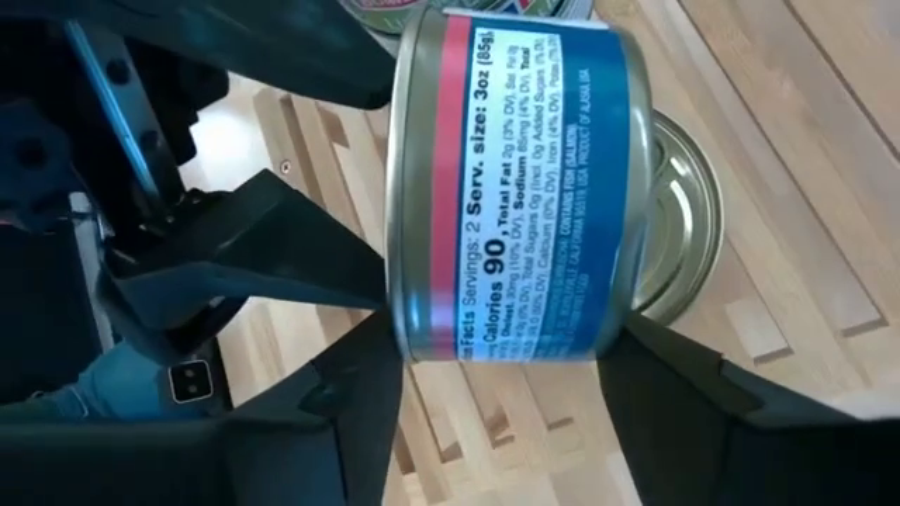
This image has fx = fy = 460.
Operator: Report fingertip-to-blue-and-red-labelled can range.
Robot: roughly 1.8 inches
